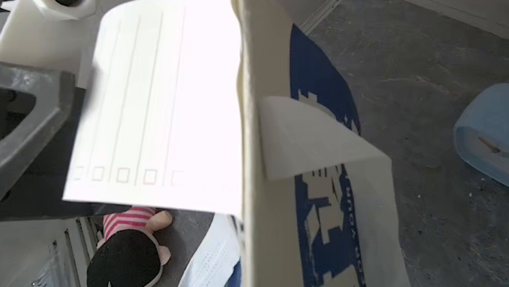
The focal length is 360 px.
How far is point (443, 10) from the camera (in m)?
0.610
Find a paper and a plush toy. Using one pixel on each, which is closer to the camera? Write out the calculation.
Paper: at (158, 152), depth: about 11.1 cm
Plush toy: at (129, 258), depth: about 52.5 cm
Compare the depths: 11.1 < 52.5
Closer to the camera: paper
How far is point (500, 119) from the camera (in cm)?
38.5
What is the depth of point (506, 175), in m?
0.408
